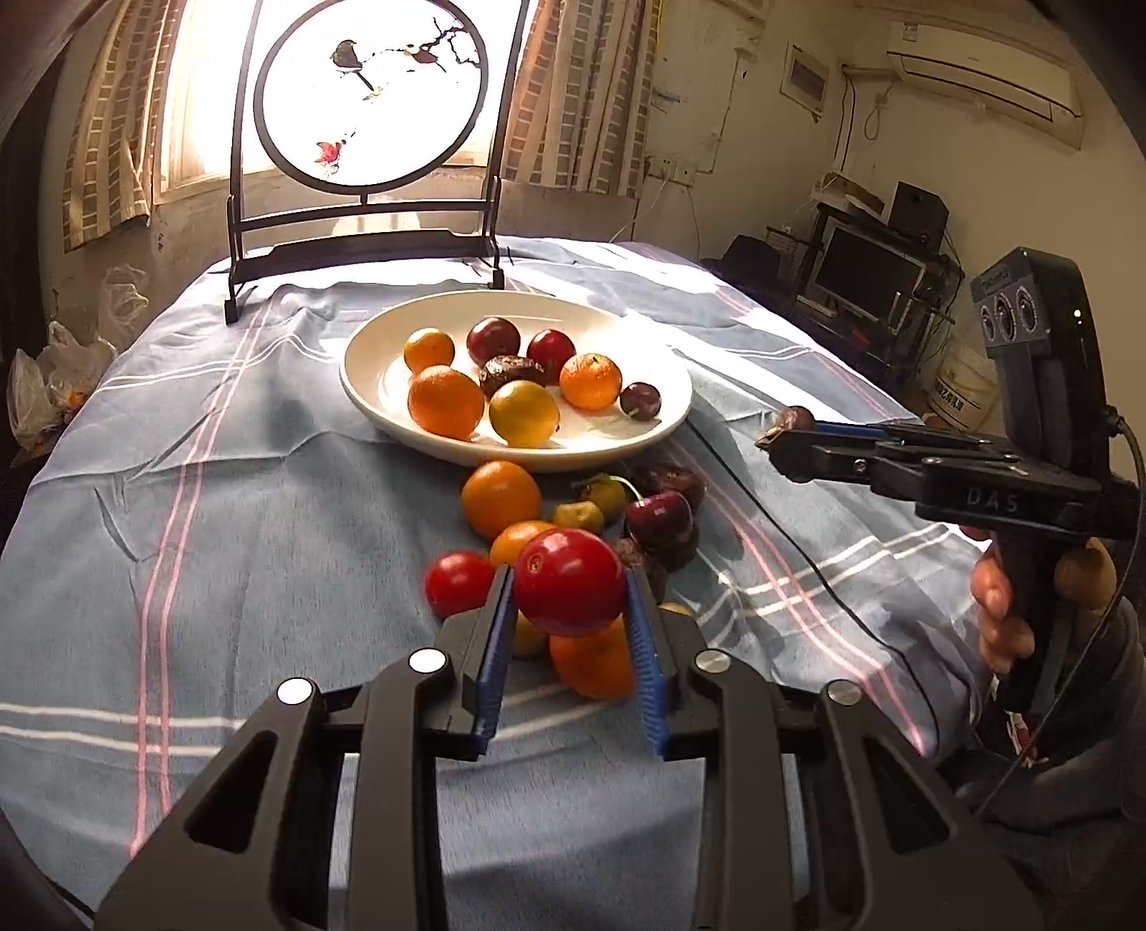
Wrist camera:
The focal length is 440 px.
From the camera's viewpoint, the closer of the white plate and the red tomato at (566,576) is the red tomato.
The estimated width of the red tomato at (566,576) is 2.9 centimetres.
The white plate at (376,376) and the red tomato at (566,576) are 24.8 centimetres apart.
